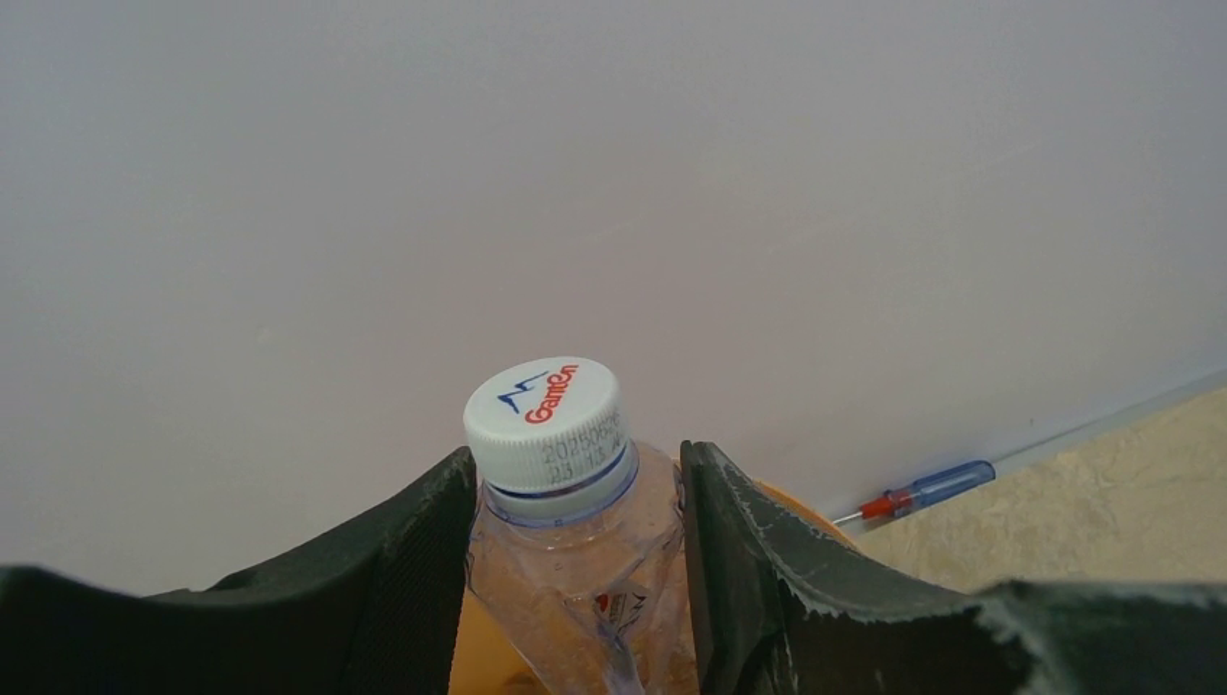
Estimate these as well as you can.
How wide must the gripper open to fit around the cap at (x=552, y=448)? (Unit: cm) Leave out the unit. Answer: 3.1
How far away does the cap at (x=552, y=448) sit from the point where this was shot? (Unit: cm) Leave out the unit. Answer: 12.2
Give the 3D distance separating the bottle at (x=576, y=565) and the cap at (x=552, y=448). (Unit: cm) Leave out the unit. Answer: 2.8
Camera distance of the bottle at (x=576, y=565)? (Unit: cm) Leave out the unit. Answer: 13.1
